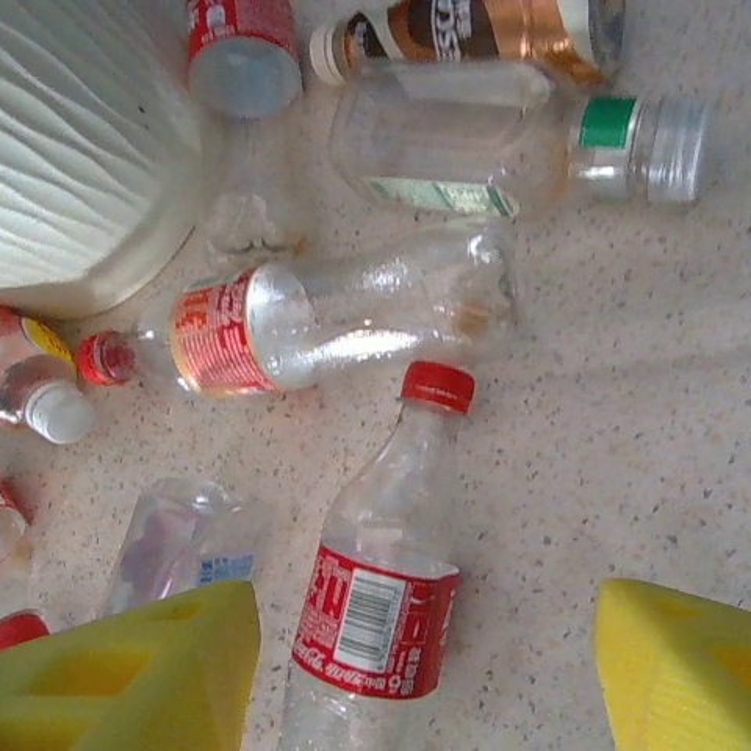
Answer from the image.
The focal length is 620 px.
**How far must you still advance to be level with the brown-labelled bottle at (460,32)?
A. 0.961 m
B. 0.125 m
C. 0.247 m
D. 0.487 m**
C.

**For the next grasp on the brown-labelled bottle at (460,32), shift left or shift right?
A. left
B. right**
B.

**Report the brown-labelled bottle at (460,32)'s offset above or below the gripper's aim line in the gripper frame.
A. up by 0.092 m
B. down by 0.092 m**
A.

